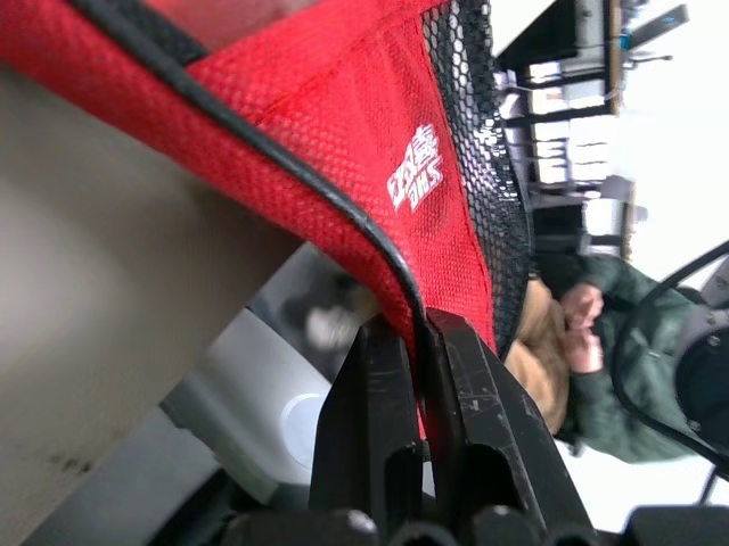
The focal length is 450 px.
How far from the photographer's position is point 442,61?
16.0 centimetres

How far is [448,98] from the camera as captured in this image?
0.545 feet

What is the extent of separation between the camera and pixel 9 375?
64 mm

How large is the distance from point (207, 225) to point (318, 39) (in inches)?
1.60

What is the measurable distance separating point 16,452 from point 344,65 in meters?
0.084

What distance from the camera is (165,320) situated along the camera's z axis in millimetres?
85

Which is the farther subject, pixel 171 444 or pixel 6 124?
pixel 171 444

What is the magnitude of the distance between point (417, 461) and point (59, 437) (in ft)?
0.185

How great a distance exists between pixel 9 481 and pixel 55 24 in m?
0.064

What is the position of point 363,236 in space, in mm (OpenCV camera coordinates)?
(0, -6, 71)

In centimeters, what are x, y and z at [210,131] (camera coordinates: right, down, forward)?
(-2.1, -2.0, 6.2)

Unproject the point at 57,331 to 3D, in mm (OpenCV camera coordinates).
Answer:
(-48, 9, 69)

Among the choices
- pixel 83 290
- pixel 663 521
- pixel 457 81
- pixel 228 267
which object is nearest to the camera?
pixel 663 521

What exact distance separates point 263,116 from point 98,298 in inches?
1.62

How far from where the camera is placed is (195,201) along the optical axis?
0.085 metres

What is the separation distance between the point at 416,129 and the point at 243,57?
83 mm

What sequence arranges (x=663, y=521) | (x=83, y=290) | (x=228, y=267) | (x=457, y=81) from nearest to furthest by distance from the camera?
(x=663, y=521)
(x=83, y=290)
(x=228, y=267)
(x=457, y=81)

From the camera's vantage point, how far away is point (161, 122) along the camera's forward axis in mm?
60

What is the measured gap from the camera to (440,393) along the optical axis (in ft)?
0.229

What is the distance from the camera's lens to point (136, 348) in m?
0.080

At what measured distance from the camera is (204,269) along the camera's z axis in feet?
0.294

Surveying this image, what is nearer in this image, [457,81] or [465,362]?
[465,362]

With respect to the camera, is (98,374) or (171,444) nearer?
(98,374)
